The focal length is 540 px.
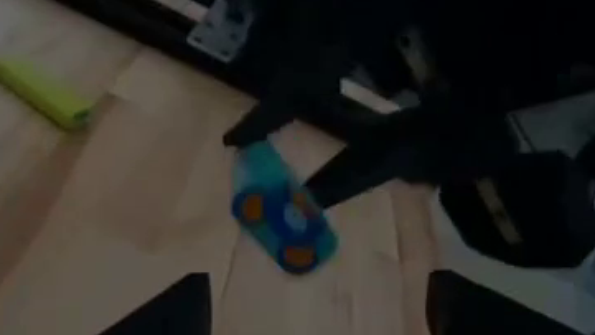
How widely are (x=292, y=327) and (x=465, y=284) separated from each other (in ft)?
0.80

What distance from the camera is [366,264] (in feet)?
1.38

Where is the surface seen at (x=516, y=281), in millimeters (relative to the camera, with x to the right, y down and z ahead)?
(176, 92, 433)

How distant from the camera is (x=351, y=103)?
2.003ft

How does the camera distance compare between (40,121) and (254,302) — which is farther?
(40,121)

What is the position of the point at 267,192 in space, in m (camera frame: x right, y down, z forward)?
(-0.007, 0.006, 0.119)

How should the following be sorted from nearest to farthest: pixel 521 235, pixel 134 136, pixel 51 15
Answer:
pixel 521 235 → pixel 134 136 → pixel 51 15

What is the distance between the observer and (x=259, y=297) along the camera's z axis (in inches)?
13.21

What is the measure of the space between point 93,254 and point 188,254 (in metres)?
0.06

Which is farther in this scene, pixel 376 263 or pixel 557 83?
pixel 376 263

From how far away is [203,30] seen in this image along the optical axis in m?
0.57

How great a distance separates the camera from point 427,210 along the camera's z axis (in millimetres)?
547

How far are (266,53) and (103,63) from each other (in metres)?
0.16

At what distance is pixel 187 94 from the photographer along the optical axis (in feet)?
1.64

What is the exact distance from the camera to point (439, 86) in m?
0.21

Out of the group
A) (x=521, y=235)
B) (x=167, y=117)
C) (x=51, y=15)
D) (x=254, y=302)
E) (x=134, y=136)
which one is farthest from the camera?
(x=51, y=15)

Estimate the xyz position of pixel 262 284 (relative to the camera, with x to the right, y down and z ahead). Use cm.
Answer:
(-2.3, 7.7, 34.6)

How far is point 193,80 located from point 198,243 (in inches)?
8.91

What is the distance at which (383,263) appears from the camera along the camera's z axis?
1.420ft

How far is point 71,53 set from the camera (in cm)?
46.1

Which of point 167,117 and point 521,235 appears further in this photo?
point 167,117

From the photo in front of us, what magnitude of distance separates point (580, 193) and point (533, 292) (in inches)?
10.16

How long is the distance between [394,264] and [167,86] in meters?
0.26
